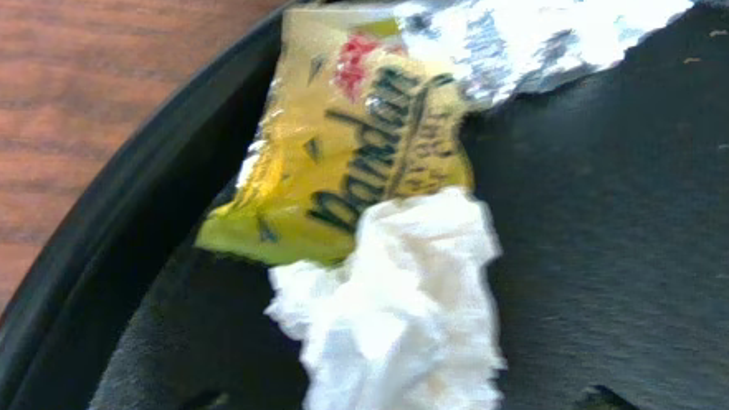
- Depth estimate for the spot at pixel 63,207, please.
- 12.9 cm
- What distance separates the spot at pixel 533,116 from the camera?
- 14.4 cm
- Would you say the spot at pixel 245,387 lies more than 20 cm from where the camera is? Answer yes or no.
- no
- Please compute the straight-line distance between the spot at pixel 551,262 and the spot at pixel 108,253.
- 10.3 cm
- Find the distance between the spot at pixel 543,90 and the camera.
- 14.3 cm
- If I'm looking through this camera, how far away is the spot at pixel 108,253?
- 11.0 cm
